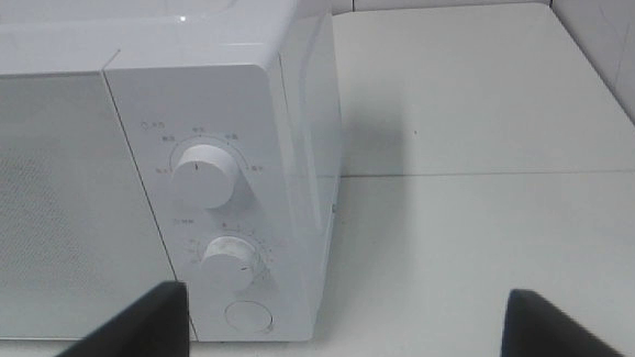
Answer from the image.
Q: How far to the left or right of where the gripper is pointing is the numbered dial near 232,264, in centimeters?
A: Just about 7.3 cm to the left.
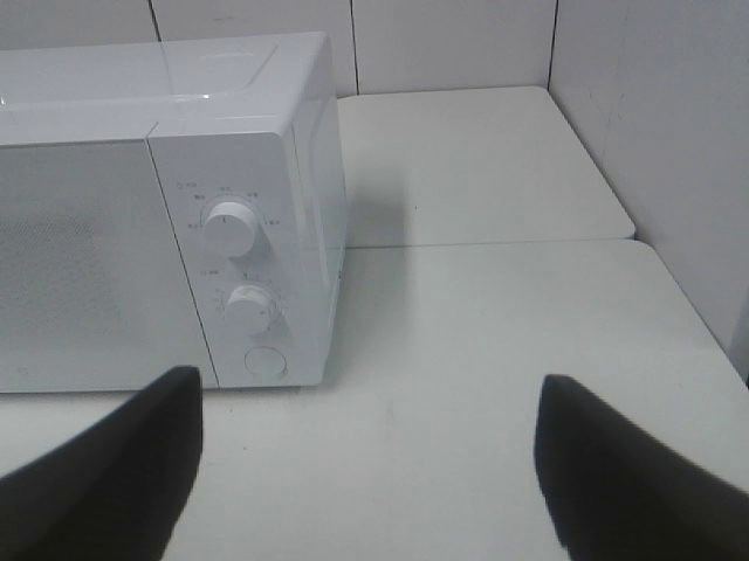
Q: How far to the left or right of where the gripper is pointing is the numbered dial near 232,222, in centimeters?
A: Just about 9.3 cm to the left.
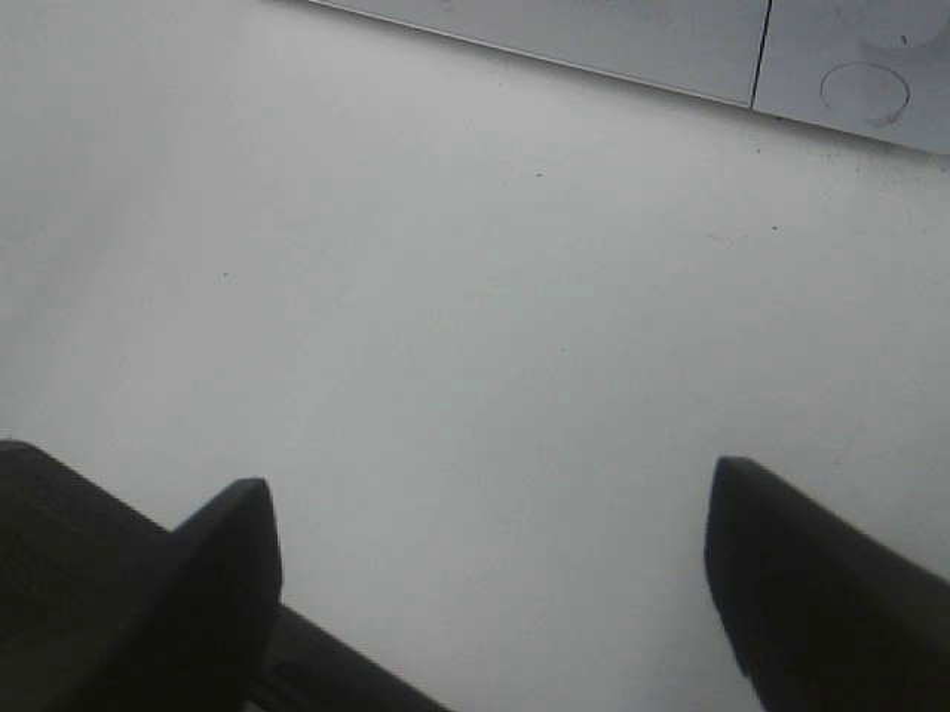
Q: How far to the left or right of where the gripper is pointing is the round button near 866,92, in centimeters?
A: Just about 17.1 cm to the right.
